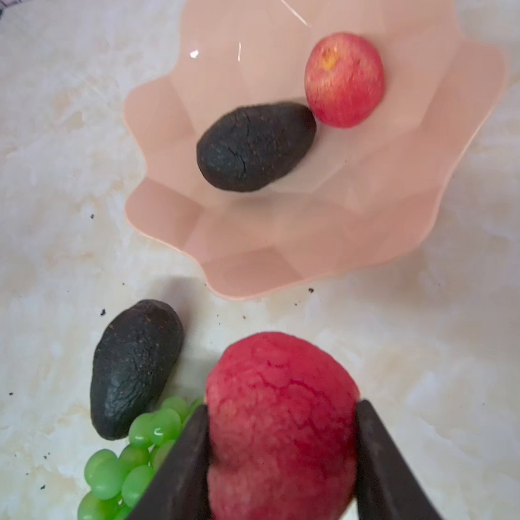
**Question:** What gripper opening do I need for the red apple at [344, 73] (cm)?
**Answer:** Something like 5.2 cm.

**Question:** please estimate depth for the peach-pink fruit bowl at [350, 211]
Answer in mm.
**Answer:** Roughly 219 mm.

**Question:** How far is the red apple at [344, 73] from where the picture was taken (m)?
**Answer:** I'd say 0.203 m.

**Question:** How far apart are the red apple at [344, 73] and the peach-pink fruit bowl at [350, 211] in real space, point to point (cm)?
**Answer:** Somewhere around 8.2 cm.

